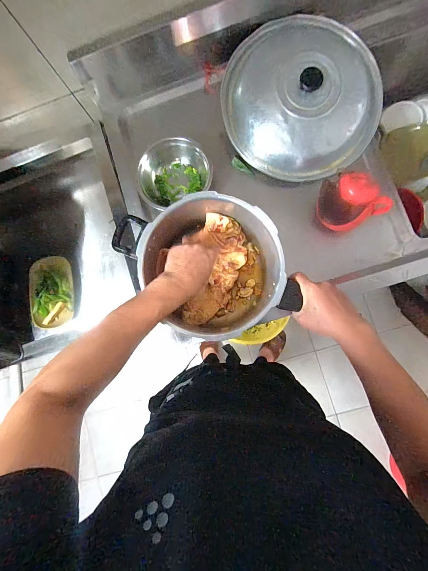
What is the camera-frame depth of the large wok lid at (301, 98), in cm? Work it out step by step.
Opposite edges: (301, 14), (301, 183)
Real size across the view ≈ 34.7 cm
Size in pixels = 183 - 14 = 169 px
Focal length ≈ 260 px
Distance = focal length · real size / size in pixels = 260 · 34.7 / 169 = 53.4 cm
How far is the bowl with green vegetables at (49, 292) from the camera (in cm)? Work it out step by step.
Opposite edges: (49, 256), (52, 328)
Real size across the view ≈ 20.4 cm
Size in pixels = √((52 - 49)² + (328 - 256)²) = 72 px
Distance = focal length · real size / size in pixels = 260 · 20.4 / 72 = 73.7 cm
